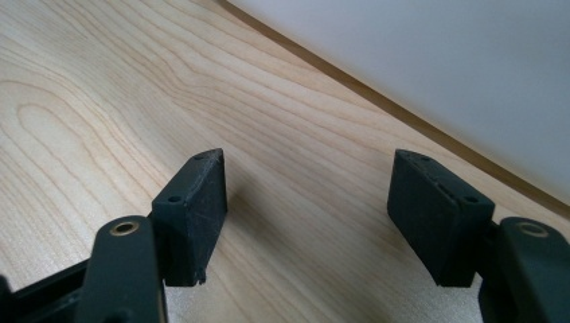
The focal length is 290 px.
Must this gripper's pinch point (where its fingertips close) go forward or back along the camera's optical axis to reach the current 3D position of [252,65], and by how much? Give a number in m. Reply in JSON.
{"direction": "forward", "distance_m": 0.028}

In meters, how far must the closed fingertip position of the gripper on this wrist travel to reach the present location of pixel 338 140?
0.021

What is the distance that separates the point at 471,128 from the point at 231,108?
0.092 metres

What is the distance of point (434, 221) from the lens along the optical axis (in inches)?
2.76

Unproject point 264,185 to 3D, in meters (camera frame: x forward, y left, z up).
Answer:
(0.110, 0.008, -0.009)

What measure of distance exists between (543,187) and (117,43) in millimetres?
193

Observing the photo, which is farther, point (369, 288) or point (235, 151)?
point (235, 151)

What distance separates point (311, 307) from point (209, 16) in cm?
15.0

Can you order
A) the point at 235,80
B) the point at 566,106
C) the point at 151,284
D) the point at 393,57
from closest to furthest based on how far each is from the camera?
the point at 151,284 < the point at 566,106 < the point at 393,57 < the point at 235,80

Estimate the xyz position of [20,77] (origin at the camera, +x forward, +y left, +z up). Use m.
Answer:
(0.137, 0.125, 0.040)

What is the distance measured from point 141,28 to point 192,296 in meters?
0.138

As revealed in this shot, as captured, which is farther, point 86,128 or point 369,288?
point 86,128

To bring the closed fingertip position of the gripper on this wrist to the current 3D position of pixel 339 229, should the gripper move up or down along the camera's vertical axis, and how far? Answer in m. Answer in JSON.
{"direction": "down", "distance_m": 0.017}

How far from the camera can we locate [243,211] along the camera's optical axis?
0.345 ft

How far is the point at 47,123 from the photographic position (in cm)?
12.4

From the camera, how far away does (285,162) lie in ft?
0.378

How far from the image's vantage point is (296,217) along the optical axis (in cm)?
10.4

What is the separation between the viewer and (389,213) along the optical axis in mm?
104

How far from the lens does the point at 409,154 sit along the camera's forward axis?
84mm

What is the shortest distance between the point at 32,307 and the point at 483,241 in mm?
91

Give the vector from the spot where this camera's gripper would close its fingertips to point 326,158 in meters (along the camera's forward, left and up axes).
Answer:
(0.004, -0.008, 0.008)

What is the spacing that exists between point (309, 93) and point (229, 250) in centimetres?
7.6

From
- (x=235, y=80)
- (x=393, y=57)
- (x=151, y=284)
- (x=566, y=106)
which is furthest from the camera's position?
(x=235, y=80)

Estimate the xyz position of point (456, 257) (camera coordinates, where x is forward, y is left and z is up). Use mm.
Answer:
(65, -38, -22)

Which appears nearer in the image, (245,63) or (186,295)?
(186,295)

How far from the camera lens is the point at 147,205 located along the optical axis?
4.19 inches

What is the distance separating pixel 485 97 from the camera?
0.295ft
